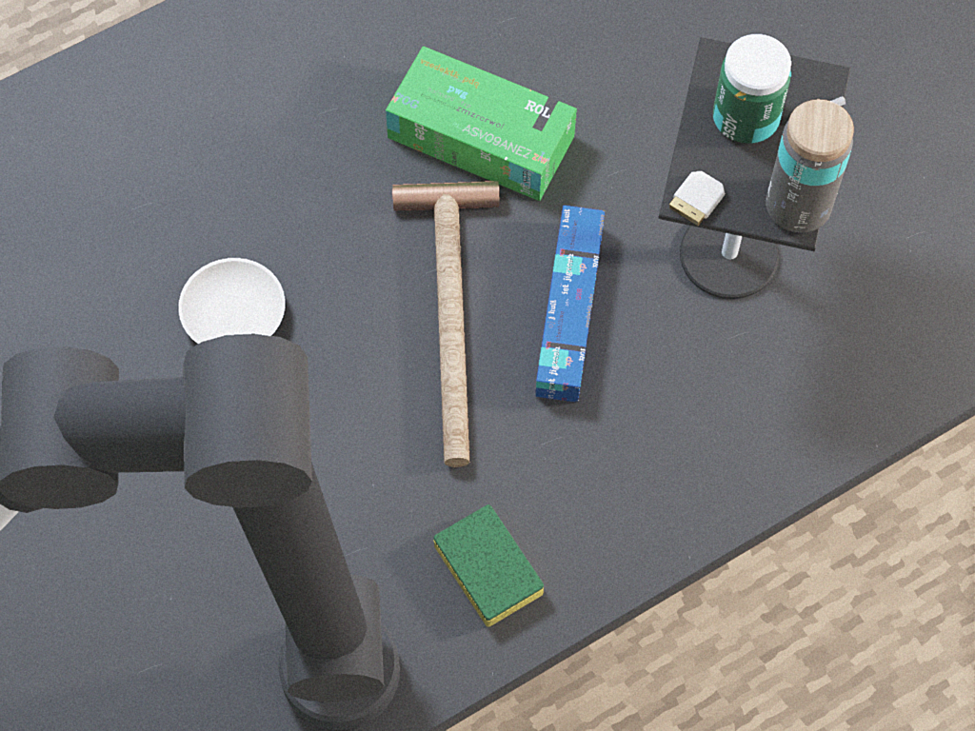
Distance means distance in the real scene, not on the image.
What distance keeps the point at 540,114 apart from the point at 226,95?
34.5cm

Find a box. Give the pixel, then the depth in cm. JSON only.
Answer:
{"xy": [481, 123], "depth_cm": 215.9}

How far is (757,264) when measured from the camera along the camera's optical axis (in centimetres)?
214.6

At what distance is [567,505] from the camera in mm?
2041

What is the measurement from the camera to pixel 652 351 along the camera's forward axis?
2112 mm

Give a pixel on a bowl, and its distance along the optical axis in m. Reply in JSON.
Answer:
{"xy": [231, 300], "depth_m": 2.129}

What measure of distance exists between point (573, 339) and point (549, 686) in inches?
31.21

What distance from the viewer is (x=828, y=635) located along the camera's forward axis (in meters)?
2.761

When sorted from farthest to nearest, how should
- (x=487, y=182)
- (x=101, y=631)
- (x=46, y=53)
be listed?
(x=46, y=53)
(x=487, y=182)
(x=101, y=631)

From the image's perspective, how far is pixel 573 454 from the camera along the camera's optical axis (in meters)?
2.064

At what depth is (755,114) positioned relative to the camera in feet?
6.220

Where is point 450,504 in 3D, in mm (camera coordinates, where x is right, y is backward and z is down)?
(-36, -2040, 137)

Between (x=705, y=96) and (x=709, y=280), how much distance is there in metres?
0.238

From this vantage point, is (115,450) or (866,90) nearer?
(115,450)

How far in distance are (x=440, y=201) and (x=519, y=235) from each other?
0.090 meters

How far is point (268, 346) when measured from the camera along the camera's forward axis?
1.405 metres

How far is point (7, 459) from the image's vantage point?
1.485 meters

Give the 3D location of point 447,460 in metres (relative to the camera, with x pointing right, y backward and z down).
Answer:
(-0.039, -2.039, 0.093)

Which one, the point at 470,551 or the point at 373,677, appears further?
the point at 470,551
